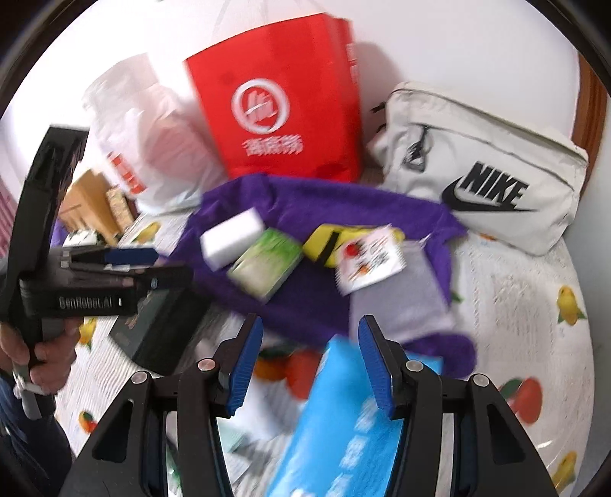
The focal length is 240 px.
Find the distance between point (454, 128) and the camera. -> 213 mm.
Find the distance between point (321, 449) and the camera. -> 116 mm.
Find the distance between point (122, 249) and the camera. -> 171 mm.
Find the distance between point (345, 309) and the camera. -> 236 mm.
Find the distance between point (346, 181) and the camera. -> 331 mm.
